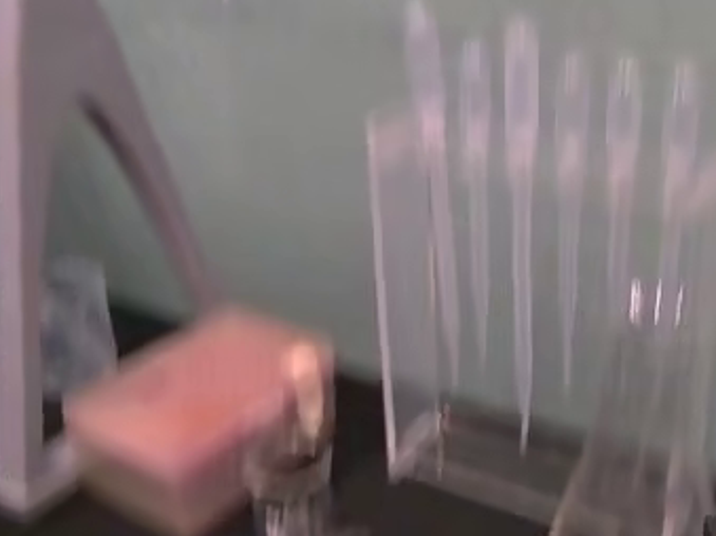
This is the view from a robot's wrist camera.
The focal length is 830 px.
The distance from the camera to the spot at (425, 471) comes out to forty-four centimetres.
The distance from the camera to the spot at (421, 53) comes out to thirty-six centimetres.
The distance from the camera to the spot at (366, 146) comes out to eighty-one centimetres.
The distance from the camera to the spot at (444, 231) comes out to forty-one centimetres.
The distance from the camera to the spot at (32, 309) comes out to forty-three centimetres.
The distance from the camera to the spot at (49, 87) comes out to forty-one centimetres.
The z-distance from the camera to the spot at (178, 399) is forty-four centimetres.
